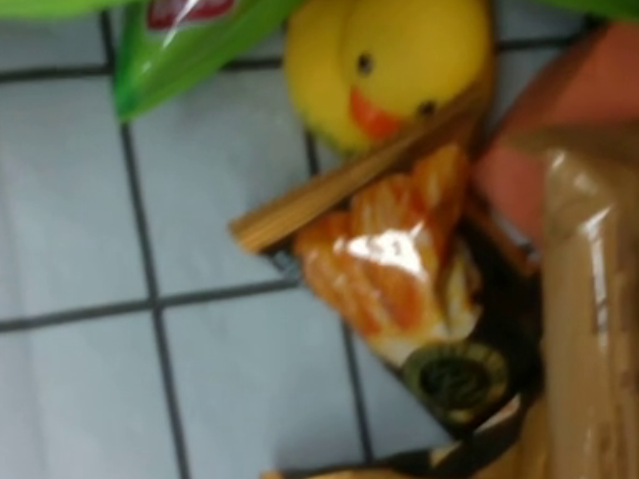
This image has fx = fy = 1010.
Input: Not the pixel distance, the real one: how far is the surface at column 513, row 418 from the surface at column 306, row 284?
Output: 2.0 inches
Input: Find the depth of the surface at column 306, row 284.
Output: 8.4 inches
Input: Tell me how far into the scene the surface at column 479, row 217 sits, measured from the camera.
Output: 8.8 inches
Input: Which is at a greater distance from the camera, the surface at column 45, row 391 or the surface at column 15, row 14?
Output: the surface at column 45, row 391
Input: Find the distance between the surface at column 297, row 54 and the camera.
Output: 8.3 inches
